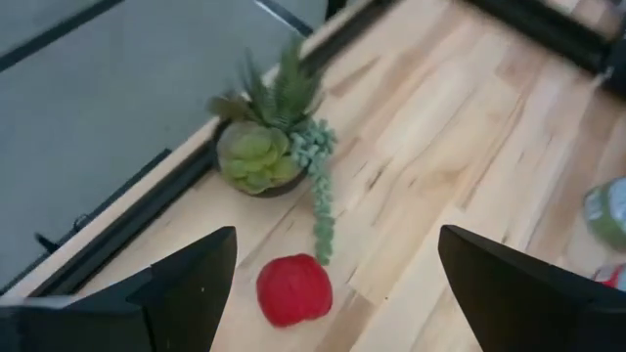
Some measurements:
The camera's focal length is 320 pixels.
Camera-to-red fruit near (x=292, y=289) range?
Answer:
approximately 25.8 centimetres
Camera-to-pixel (x=527, y=241) range?
Answer:
approximately 36.0 centimetres
Camera-to-pixel (x=542, y=188) range?
Answer:
approximately 39.0 centimetres
